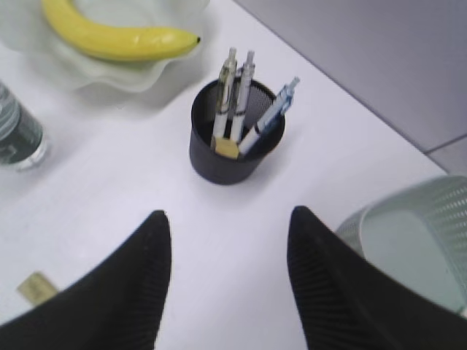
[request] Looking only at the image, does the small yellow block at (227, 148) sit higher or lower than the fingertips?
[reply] higher
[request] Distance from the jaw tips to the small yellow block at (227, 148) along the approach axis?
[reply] 218 mm
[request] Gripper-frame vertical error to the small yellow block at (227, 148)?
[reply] 57 mm down
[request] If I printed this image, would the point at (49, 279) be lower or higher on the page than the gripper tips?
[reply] lower
